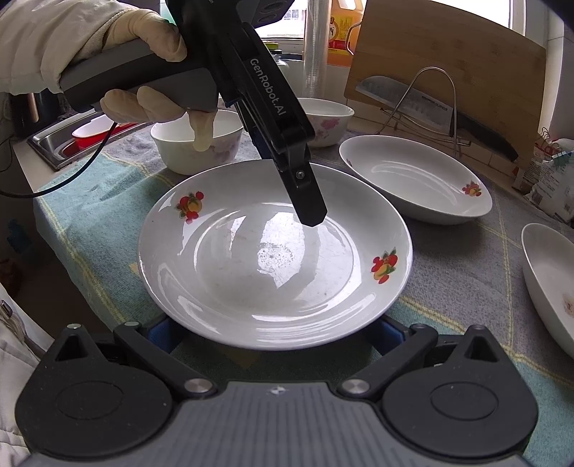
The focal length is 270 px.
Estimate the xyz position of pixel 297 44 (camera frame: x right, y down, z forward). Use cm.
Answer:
(5.1, -54.7, 57.2)

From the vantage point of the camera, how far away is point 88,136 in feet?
1.356

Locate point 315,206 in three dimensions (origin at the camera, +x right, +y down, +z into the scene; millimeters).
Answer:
(21, -24, 154)

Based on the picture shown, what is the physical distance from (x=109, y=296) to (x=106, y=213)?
0.112 meters

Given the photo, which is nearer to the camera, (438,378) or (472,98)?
(438,378)

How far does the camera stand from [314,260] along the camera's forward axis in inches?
6.77

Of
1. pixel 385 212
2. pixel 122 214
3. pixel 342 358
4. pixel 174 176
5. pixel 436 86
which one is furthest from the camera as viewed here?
pixel 436 86

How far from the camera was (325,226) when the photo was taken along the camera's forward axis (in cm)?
19.3

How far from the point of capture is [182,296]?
13.4 centimetres

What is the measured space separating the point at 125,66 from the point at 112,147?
11.81 inches

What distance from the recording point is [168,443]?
0.037m

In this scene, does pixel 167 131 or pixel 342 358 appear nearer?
pixel 342 358

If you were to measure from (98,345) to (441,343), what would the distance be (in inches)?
4.84

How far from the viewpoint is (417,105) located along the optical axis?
35.0cm

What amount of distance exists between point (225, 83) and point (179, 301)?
134 mm

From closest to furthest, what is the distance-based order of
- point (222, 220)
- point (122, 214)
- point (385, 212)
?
point (385, 212), point (222, 220), point (122, 214)

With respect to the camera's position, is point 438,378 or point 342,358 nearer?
point 438,378

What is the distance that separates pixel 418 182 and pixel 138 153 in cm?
37.6

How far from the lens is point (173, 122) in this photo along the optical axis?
289 mm

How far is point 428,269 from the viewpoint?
0.612 ft

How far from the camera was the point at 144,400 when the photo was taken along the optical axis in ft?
0.152

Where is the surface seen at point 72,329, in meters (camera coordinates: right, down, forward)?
(-0.073, 0.029, 0.071)
